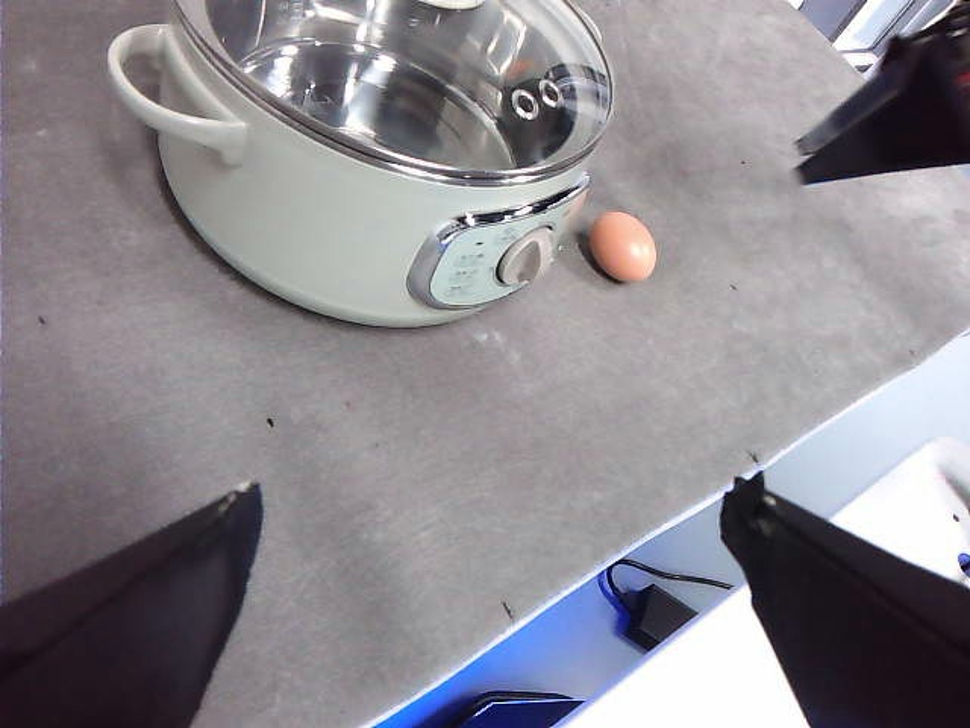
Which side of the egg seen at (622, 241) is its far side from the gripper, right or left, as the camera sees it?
Right
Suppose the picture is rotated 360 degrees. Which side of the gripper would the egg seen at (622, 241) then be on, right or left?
Right
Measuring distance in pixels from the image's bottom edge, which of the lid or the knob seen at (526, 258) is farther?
The lid
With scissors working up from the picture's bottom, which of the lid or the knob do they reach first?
The knob
